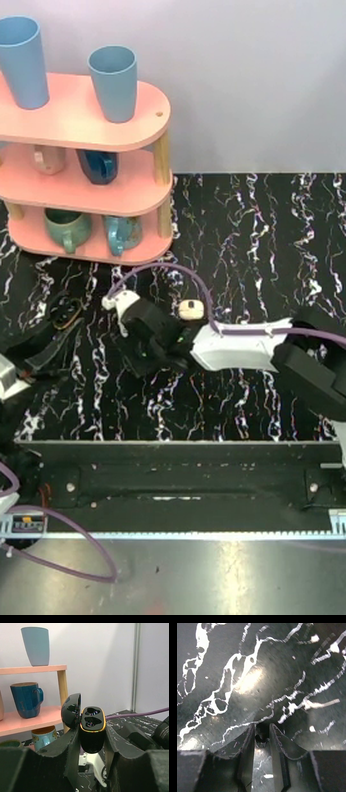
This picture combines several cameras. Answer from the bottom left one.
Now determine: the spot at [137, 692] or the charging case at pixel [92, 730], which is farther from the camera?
spot at [137, 692]
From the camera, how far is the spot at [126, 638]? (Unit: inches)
35.2
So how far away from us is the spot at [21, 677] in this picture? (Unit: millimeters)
638
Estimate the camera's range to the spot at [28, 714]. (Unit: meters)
0.463
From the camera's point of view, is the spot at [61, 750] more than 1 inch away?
yep
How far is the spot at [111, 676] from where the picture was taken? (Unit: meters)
0.910
